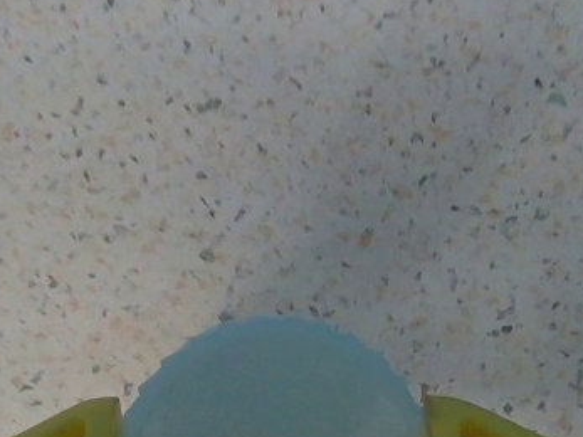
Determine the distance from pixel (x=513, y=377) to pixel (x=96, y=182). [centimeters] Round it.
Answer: 12 centimeters.
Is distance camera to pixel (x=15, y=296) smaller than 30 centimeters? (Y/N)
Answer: Y.
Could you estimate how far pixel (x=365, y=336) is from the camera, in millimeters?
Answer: 176 millimeters.
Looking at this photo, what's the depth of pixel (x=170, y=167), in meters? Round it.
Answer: 0.19 meters.
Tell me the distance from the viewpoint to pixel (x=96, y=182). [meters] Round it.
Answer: 0.18 meters.
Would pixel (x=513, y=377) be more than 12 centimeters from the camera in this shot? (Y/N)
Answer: Y.
